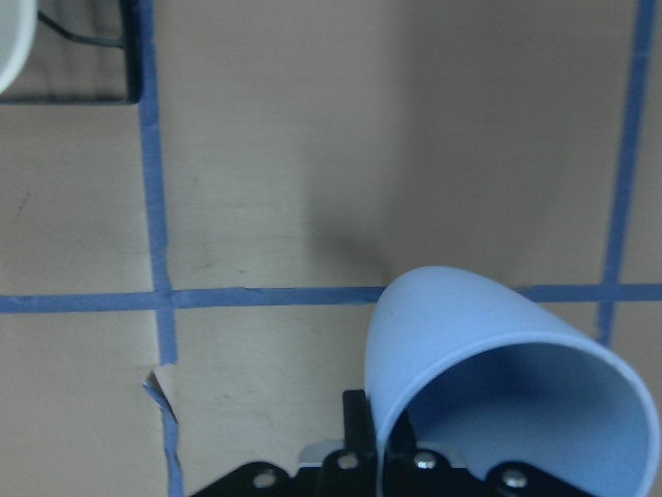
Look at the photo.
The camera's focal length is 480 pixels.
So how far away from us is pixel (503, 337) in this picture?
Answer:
approximately 132 mm
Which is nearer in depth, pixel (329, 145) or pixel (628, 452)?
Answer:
pixel (628, 452)
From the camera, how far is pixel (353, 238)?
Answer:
approximately 272 mm
